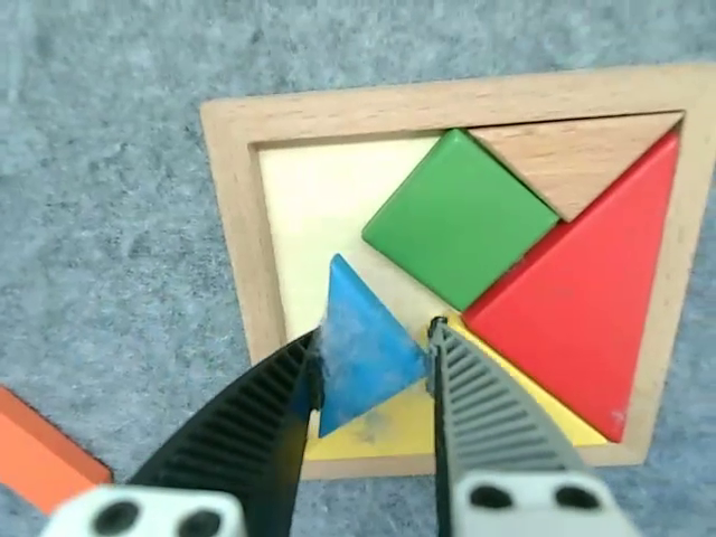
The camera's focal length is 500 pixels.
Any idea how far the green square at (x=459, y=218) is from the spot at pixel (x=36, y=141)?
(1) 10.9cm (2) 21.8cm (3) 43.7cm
1
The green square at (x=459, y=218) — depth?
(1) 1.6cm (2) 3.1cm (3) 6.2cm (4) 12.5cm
4
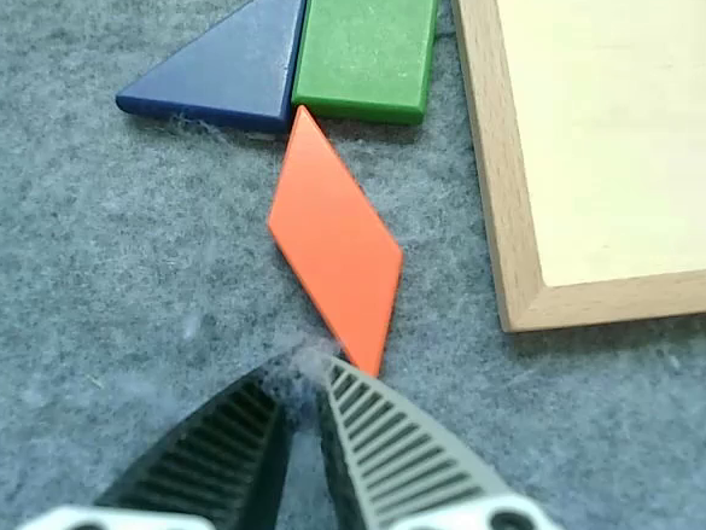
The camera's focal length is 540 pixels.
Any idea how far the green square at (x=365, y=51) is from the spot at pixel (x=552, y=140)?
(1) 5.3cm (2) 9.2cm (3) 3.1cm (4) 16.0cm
1
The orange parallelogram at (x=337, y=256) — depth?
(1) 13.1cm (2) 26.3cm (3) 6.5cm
1
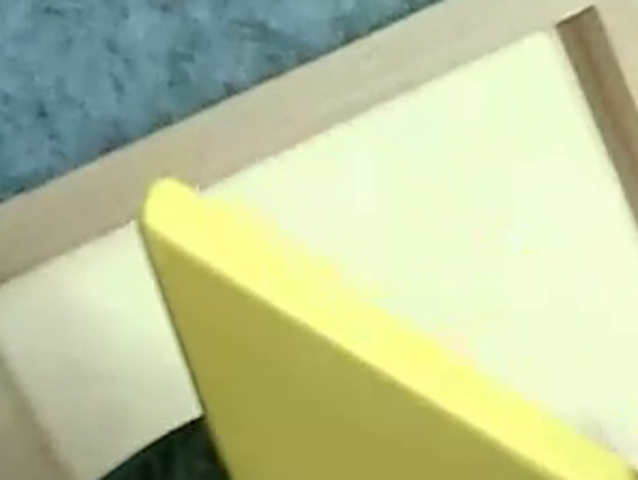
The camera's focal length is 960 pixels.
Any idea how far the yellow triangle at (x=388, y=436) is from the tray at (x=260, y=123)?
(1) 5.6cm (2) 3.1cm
1
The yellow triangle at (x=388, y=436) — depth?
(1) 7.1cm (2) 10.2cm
2
